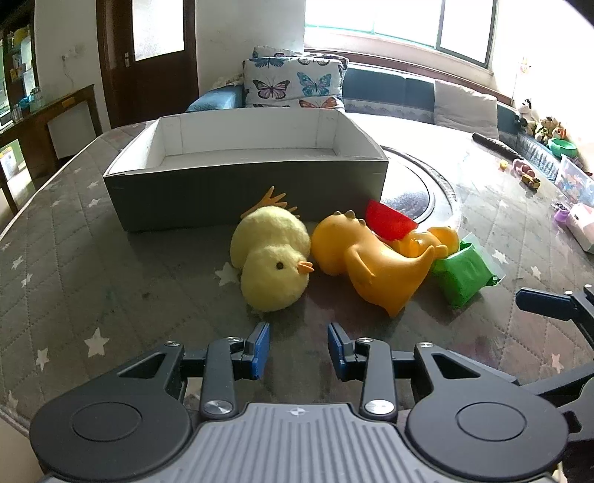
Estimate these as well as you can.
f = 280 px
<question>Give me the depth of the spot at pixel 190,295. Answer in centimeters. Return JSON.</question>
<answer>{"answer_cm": 21.1}</answer>
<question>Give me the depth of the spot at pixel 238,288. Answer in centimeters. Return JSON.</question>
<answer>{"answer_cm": 21.9}</answer>
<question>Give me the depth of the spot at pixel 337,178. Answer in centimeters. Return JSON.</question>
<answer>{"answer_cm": 24.6}</answer>
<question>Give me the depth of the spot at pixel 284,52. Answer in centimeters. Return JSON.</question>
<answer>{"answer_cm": 139.4}</answer>
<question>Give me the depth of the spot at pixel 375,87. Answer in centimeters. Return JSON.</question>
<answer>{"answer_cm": 159.7}</answer>
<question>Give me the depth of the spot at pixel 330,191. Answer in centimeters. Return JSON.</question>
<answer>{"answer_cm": 25.5}</answer>
